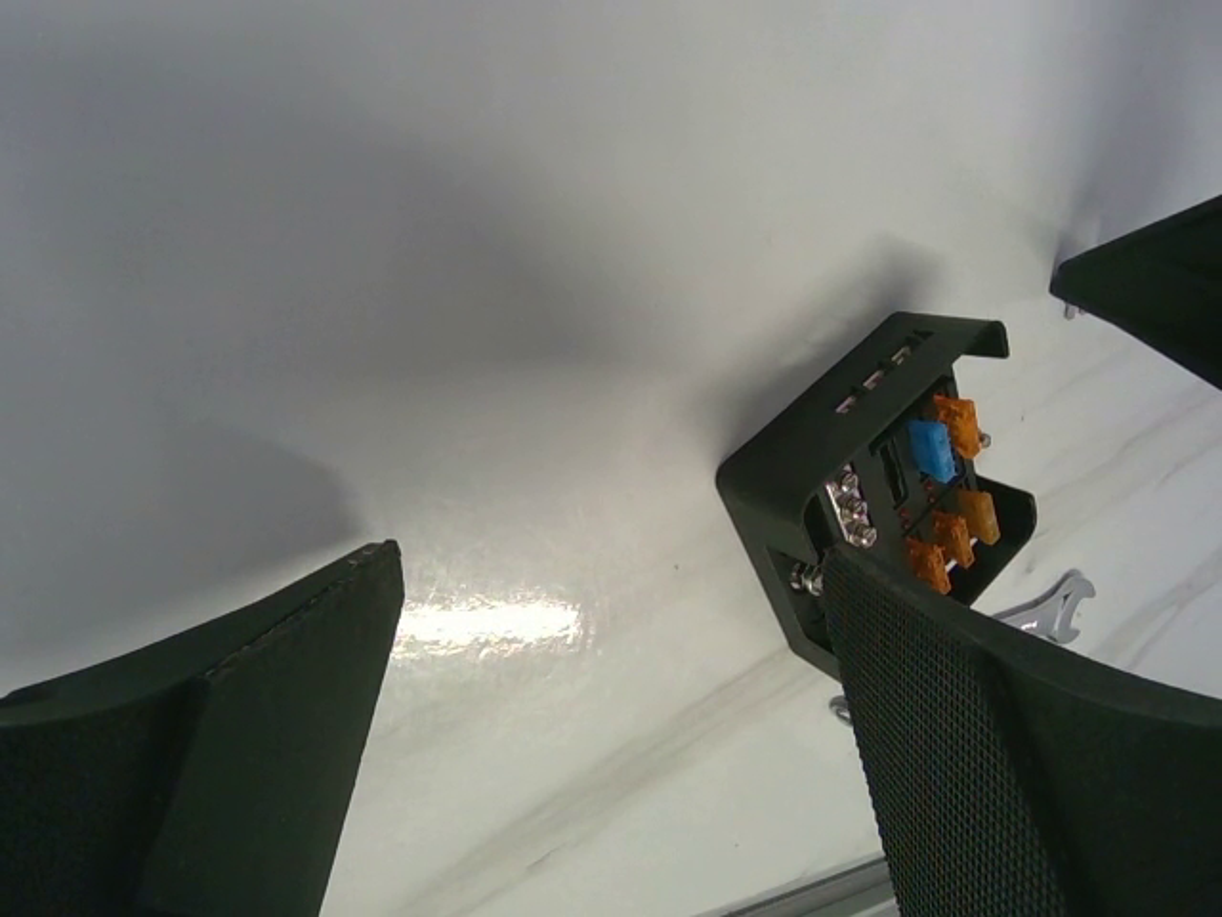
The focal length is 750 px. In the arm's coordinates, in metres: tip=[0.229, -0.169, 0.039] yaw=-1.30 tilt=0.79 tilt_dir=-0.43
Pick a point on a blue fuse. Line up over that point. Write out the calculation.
Blue fuse: at (930, 438)
Where the gripper would land: (509, 504)
Error right in the image ≈ 0.111 m
Error up in the image ≈ 0.007 m
Image right, in the arm's axes = (cos(yaw), sin(yaw)) = (cos(-1.30), sin(-1.30)) = (0.267, -0.964)
Image up, in the arm's axes = (-sin(yaw), cos(yaw)) = (0.964, 0.267)
Move = error right × image right + error up × image up = 0.111 × (0.267, -0.964) + 0.007 × (0.964, 0.267) = (0.036, -0.105) m
Target = tip + move = (0.229, -0.169) + (0.036, -0.105) = (0.265, -0.274) m
Distance to move = √(0.036² + (-0.105)²) = 0.111 m
Lined up before moving (within 0.02 m)? 0.111 ≥ 0.02, so no
